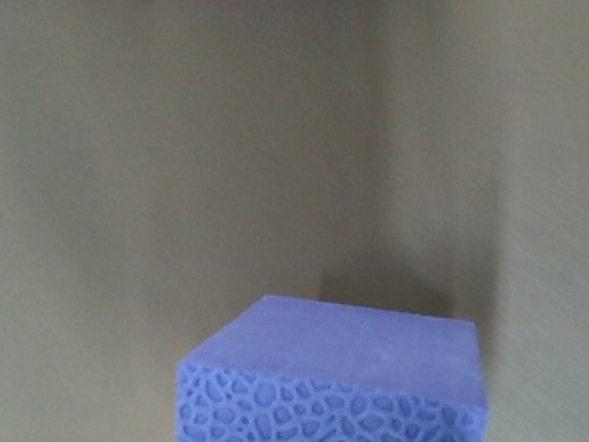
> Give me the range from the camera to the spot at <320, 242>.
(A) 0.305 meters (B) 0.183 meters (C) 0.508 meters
B
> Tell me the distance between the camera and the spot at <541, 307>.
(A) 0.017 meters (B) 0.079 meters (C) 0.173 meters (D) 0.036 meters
C
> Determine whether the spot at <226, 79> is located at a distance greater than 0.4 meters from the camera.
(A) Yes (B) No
B
